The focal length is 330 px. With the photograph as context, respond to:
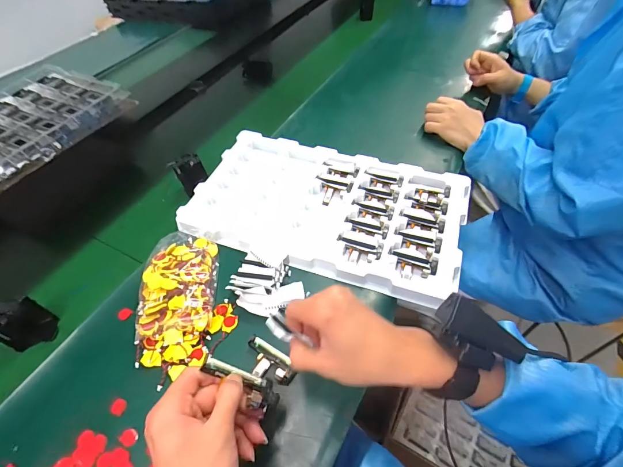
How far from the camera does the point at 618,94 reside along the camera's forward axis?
14.96 inches

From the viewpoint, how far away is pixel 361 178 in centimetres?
56.6

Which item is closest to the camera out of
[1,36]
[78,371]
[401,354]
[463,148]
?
[401,354]

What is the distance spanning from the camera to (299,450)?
0.349 meters

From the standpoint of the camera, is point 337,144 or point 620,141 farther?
point 337,144

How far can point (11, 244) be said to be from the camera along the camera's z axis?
56.1 cm

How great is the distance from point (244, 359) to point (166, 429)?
15.9 cm

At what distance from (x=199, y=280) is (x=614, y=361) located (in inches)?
50.90

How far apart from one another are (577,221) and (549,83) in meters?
0.475

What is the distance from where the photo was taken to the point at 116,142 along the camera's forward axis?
2.272 ft

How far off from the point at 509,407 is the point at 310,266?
27.9 cm

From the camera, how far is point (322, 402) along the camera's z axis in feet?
1.218

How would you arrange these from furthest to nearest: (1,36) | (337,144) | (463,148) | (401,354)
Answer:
(1,36) > (337,144) > (463,148) > (401,354)

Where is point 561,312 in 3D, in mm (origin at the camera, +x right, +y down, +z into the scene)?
(488, 155, 636)

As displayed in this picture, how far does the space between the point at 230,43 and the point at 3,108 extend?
656 mm

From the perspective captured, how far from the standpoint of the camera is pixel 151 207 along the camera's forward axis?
0.538m

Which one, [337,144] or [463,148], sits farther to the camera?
[337,144]

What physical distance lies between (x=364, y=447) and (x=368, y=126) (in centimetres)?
58.7

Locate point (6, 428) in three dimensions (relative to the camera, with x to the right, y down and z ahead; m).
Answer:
(-0.332, 0.212, 0.354)

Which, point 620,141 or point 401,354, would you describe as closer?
point 401,354

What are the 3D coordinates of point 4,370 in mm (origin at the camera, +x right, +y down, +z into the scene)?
(-392, 175, 416)

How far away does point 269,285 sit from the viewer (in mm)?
439

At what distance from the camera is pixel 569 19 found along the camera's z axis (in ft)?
2.359
